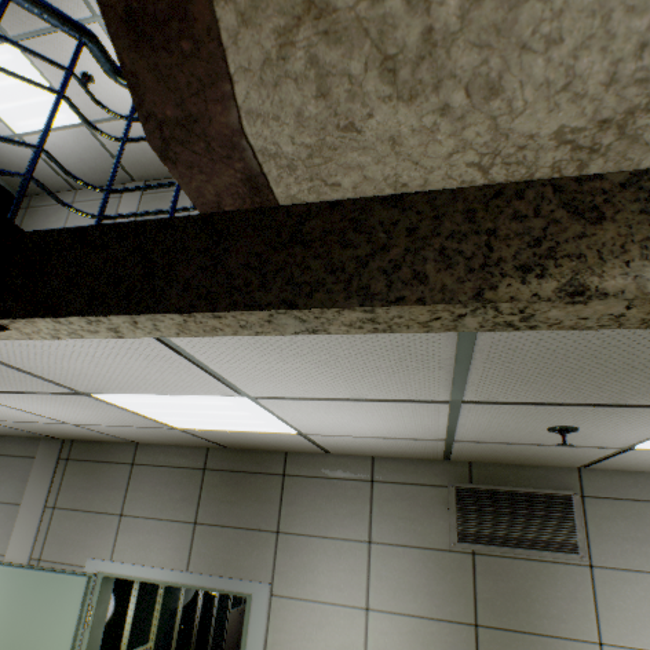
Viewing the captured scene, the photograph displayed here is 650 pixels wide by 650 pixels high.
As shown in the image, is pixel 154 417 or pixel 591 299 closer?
pixel 591 299

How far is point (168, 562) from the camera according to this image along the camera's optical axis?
390 cm

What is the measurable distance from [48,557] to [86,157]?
4.72m

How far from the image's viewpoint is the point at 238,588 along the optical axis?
366cm

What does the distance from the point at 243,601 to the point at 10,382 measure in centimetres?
685

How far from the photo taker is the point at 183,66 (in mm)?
888

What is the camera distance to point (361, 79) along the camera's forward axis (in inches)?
33.4

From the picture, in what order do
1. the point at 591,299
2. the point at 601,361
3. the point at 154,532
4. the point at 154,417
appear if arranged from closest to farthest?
the point at 591,299
the point at 601,361
the point at 154,417
the point at 154,532

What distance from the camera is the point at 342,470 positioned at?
3.90 m

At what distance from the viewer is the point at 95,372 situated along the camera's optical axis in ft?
6.53

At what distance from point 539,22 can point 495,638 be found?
12.5 ft

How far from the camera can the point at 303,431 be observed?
299 centimetres

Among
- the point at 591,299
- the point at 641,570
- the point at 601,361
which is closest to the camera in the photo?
the point at 591,299

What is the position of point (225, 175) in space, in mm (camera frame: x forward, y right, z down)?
(1063, -240, -354)

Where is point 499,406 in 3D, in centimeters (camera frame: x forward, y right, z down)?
(199, 78, 37)

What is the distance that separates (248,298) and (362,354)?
0.57 metres

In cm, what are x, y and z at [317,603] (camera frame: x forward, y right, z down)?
(350, -7, 229)

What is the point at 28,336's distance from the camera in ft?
4.37

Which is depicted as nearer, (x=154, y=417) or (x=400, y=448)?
(x=154, y=417)

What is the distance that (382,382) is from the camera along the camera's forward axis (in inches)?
70.0

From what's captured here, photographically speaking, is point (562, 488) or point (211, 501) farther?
point (211, 501)

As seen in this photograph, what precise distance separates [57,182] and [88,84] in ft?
6.61

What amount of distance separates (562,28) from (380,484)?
3558mm
